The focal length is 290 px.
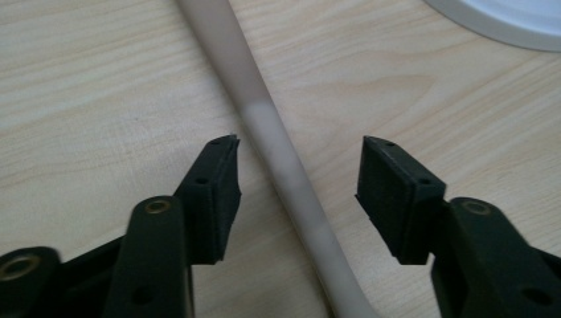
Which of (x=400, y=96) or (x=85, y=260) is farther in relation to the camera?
(x=400, y=96)

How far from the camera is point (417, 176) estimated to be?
0.248 ft

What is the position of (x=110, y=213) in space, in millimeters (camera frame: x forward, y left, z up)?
(123, 73, -24)

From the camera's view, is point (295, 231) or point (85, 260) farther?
point (295, 231)

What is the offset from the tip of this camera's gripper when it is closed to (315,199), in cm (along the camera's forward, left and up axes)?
(0.8, -0.5, -1.5)

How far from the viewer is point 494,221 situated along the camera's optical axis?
2.61 inches

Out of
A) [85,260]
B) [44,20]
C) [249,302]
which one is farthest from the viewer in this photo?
[44,20]

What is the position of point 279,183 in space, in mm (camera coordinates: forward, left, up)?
(118, 0, -10)

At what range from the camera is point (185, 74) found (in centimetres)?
13.9

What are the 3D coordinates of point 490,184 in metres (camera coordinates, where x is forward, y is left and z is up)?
(0.139, -0.102, -0.012)

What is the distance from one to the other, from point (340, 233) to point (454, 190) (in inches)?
2.37

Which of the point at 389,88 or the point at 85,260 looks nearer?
the point at 85,260

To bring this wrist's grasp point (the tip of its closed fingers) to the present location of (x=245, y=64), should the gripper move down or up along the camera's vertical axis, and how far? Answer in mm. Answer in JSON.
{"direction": "up", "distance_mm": 43}

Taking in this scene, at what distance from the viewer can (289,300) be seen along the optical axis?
121 millimetres

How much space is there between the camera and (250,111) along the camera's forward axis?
0.395 ft

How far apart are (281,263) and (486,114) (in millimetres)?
128

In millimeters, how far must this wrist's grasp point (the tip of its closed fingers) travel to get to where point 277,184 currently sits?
16

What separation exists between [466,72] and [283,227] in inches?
4.97

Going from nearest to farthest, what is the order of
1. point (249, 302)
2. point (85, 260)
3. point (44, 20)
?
1. point (85, 260)
2. point (249, 302)
3. point (44, 20)

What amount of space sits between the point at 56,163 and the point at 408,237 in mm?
143

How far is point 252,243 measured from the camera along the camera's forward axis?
0.409ft

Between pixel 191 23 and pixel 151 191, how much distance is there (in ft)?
0.262

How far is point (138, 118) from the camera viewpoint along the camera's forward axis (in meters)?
0.133

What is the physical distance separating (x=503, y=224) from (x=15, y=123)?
0.605 ft

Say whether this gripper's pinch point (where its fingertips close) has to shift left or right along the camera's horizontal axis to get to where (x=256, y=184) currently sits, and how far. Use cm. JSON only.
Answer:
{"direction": "left", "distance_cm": 2.1}

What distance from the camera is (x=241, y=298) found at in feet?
0.392

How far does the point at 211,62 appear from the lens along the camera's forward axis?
0.429 ft
